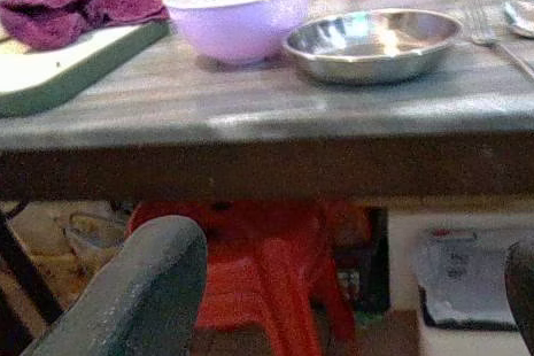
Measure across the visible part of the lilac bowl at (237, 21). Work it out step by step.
Physical size: about 12.0 cm
Edge pixels: (181, 31), (307, 10)
Apparent size = sqrt((307 - 181)^2 + (31 - 10)^2) = 128 px
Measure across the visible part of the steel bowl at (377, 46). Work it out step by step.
Physical size: about 13.7 cm
Edge pixels: (289, 54), (456, 39)
Apparent size = sqrt((456 - 289)^2 + (54 - 39)^2) = 168 px
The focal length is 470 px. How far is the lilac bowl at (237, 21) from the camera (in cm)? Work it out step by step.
Depth = focal length * physical size / apparent size = 470 * 12.0 / 128 = 44.1 cm
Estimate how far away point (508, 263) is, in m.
0.10
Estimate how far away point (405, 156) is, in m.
0.35
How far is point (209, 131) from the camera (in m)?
0.37
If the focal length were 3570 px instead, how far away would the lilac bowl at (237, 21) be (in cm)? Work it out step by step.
Depth = focal length * physical size / apparent size = 3570 * 12.0 / 128 = 334.7 cm
